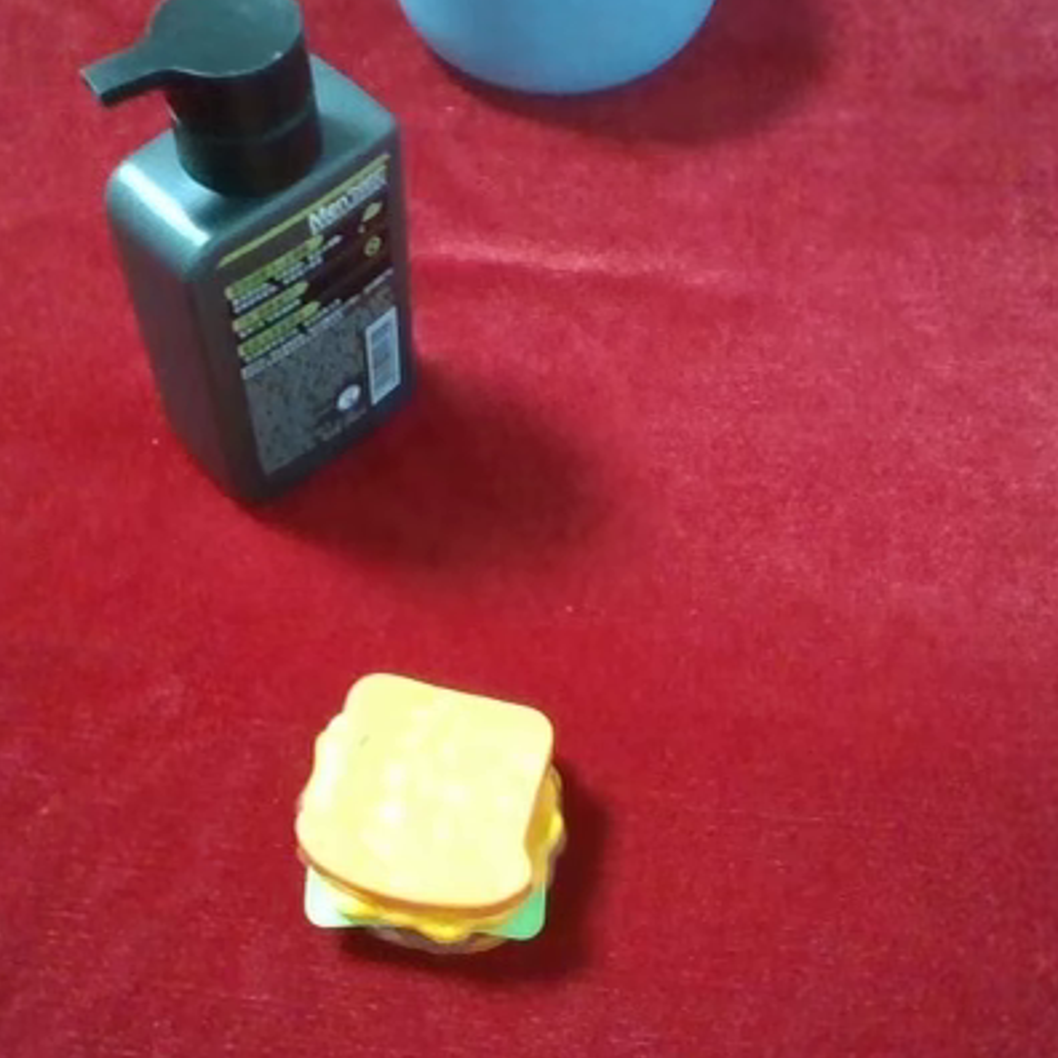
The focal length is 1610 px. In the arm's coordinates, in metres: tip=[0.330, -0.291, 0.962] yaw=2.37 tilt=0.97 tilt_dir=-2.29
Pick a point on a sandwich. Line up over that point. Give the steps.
Sandwich: at (431, 826)
Where the gripper would land: below the image
Error right in the image ≈ -0.028 m
Error up in the image ≈ 0.100 m
Image right, in the arm's axes = (cos(yaw), sin(yaw)) = (cos(2.37), sin(2.37)) = (-0.717, 0.697)
Image up, in the arm's axes = (-sin(yaw), cos(yaw)) = (-0.697, -0.717)
Move = error right × image right + error up × image up = -0.028 × (-0.717, 0.697) + 0.100 × (-0.697, -0.717) = (-0.050, -0.091) m
New position = tip + move = (0.330, -0.291) + (-0.050, -0.091) = (0.280, -0.382) m
Distance to move = √((-0.050)² + (-0.091)²) = 0.104 m
Lined up before the move (within 0.02 m)? 0.104 ≥ 0.02, so no
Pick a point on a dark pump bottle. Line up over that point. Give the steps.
Dark pump bottle: at (257, 217)
Where the gripper would land: below the image
Error right in the image ≈ -0.059 m
Error up in the image ≈ 0.211 m
Image right, in the arm's axes = (cos(yaw), sin(yaw)) = (cos(2.37), sin(2.37)) = (-0.717, 0.697)
Image up, in the arm's axes = (-sin(yaw), cos(yaw)) = (-0.697, -0.717)
Move = error right × image right + error up × image up = -0.059 × (-0.717, 0.697) + 0.211 × (-0.697, -0.717) = (-0.105, -0.192) m
New position = tip + move = (0.330, -0.291) + (-0.105, -0.192) = (0.225, -0.483) m
Distance to move = √((-0.105)² + (-0.192)²) = 0.219 m
Lined up before the move (within 0.02 m)? 0.219 ≥ 0.02, so no
